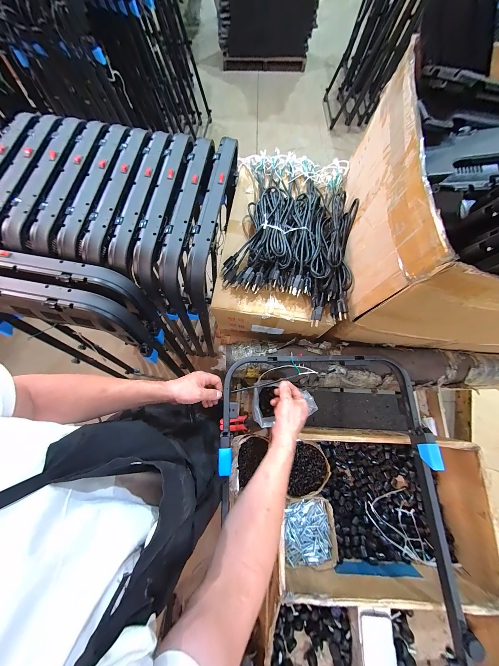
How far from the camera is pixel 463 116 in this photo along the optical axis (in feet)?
1.359

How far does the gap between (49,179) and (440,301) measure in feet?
2.977

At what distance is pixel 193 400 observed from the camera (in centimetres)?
50.2

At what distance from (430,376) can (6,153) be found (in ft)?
4.242

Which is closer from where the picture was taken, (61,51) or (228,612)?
(228,612)

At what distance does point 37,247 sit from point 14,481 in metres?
0.573

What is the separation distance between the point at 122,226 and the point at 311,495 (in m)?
0.863

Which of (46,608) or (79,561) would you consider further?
(79,561)

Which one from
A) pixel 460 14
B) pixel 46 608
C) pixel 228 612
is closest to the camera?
pixel 46 608

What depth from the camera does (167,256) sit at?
493 millimetres

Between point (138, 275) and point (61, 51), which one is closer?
point (138, 275)

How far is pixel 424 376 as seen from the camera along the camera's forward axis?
60.2 cm

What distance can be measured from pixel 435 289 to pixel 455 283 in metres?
0.027

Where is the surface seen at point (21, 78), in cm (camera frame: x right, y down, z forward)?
(-132.2, -147.6, 123.6)

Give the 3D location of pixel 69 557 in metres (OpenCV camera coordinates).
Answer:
(-0.167, 0.207, 0.197)

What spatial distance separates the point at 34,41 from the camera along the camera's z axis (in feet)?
3.393

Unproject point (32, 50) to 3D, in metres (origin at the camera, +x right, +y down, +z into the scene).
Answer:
(-1.090, -1.412, 1.069)

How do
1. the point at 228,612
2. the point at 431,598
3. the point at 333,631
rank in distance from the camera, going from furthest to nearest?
1. the point at 333,631
2. the point at 431,598
3. the point at 228,612

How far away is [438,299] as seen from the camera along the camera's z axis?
0.360 metres

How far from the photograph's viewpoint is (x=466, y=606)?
1.581 feet

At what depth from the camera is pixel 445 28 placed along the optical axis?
421mm

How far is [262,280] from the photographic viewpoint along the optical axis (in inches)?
22.49

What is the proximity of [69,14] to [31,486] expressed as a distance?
5.964ft
